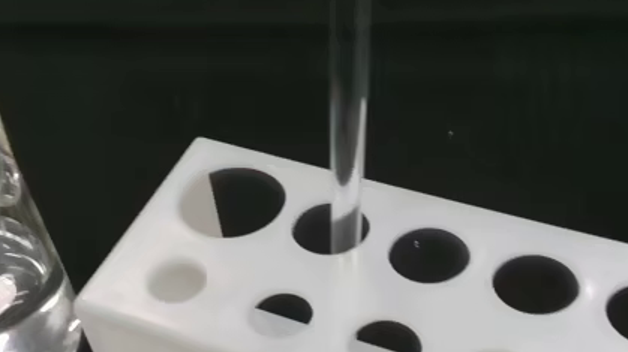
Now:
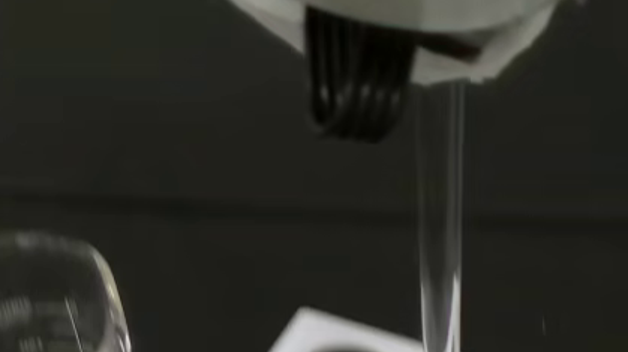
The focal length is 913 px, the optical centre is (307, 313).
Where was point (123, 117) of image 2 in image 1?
out of view
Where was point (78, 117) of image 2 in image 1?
out of view
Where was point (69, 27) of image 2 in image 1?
out of view
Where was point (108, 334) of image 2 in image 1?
out of view
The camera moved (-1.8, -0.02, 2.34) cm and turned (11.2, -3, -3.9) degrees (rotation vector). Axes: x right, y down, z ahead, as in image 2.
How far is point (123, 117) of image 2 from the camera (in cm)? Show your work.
Same point in image 1: out of view, so can't triangulate
Estimated depth: about 54.6 cm
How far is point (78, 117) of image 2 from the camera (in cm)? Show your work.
Same point in image 1: out of view, so can't triangulate
Estimated depth: about 54.9 cm
